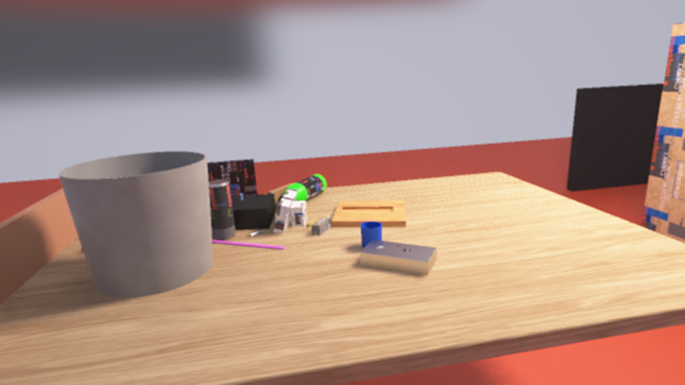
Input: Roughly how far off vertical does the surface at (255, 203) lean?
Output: 89 deg.
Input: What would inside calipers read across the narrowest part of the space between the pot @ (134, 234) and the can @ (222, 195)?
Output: 5 cm.
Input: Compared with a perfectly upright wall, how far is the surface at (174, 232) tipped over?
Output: 4 deg.
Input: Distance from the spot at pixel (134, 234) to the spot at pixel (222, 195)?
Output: 27 cm.
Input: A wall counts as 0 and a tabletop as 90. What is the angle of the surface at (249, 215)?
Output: 0 deg.
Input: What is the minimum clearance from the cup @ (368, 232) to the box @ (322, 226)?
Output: 11 cm.
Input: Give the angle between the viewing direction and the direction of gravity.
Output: 74 deg.
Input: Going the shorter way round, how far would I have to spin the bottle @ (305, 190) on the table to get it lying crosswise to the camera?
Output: 63 deg.
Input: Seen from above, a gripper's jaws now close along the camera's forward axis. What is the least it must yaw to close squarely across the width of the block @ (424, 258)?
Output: 24 deg.
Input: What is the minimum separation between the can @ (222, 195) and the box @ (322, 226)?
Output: 18 cm.
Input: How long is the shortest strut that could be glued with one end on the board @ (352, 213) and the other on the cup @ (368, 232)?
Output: 9 cm.
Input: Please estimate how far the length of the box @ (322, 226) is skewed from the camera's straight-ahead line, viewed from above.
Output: 25 deg.
